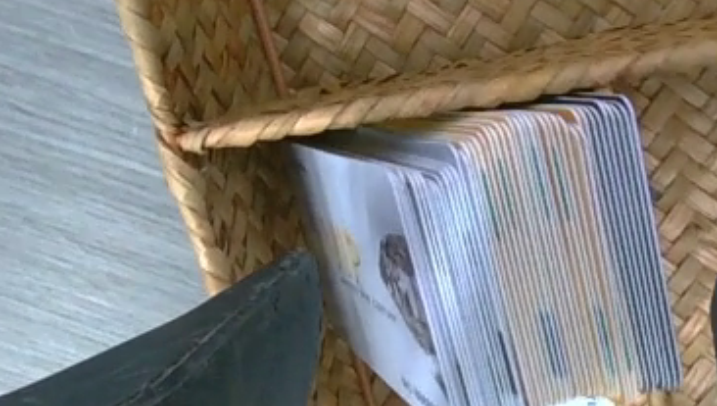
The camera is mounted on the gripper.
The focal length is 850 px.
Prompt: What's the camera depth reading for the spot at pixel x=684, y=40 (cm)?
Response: 14.9 cm.

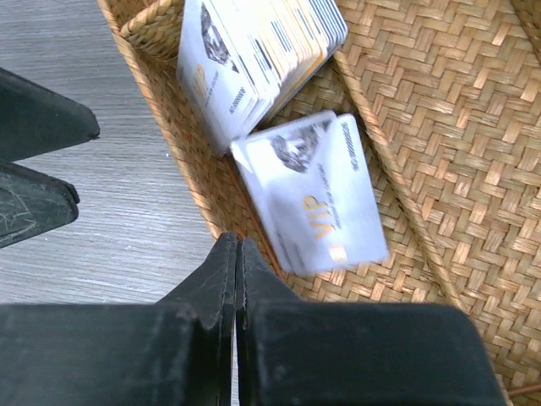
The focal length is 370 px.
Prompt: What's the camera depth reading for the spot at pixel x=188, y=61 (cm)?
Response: 17.6 cm.

